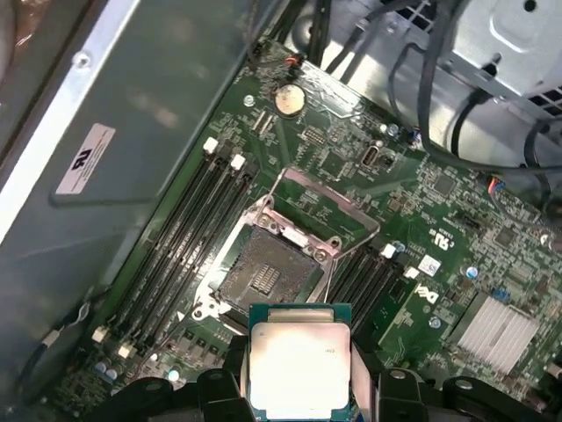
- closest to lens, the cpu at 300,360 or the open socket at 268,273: the cpu
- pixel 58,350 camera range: 22.2 centimetres
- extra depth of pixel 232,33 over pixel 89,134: 7.0 centimetres
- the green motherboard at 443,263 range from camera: 24.8 centimetres
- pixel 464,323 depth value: 24.6 centimetres
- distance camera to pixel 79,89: 9.2 centimetres
